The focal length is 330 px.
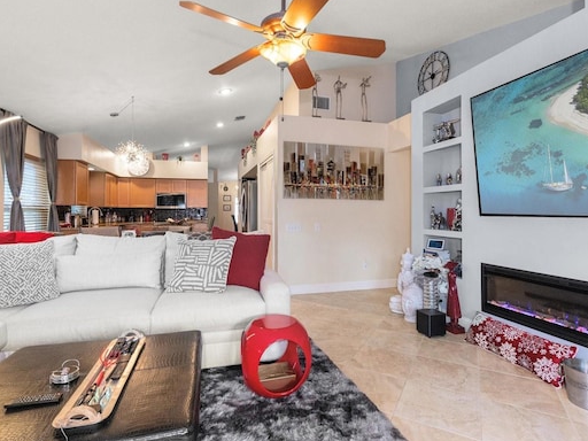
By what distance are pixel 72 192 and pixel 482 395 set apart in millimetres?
6477

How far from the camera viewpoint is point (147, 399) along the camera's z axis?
1244 mm

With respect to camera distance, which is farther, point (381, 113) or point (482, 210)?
point (381, 113)

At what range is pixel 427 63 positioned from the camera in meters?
4.68

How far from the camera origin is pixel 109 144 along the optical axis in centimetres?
712

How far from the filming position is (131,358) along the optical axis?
1545 mm

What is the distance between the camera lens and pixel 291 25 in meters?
2.13

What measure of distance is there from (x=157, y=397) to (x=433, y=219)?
3413mm

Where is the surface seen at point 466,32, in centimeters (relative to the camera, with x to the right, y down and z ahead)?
(208, -226, 392)

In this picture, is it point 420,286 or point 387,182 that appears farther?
point 387,182

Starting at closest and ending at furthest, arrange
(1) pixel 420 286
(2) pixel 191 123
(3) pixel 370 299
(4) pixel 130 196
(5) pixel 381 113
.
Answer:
(1) pixel 420 286 < (3) pixel 370 299 < (5) pixel 381 113 < (2) pixel 191 123 < (4) pixel 130 196

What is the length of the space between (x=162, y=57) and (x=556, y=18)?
406 centimetres

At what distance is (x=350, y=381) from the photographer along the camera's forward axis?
2.22 meters

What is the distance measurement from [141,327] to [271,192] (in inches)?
124

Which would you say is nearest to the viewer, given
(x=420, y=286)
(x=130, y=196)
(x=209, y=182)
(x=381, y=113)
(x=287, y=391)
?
(x=287, y=391)

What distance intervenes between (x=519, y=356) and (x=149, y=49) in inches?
169

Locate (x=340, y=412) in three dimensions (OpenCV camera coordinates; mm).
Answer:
(260, 1075, 1867)

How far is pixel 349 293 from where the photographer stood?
468 cm

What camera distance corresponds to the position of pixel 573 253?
2.31 m

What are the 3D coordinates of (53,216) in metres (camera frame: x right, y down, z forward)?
(-4.07, -0.07, 5.55)

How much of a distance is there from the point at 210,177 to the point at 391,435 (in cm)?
1137

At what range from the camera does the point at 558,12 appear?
10.6 ft

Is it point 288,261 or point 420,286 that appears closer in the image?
point 420,286
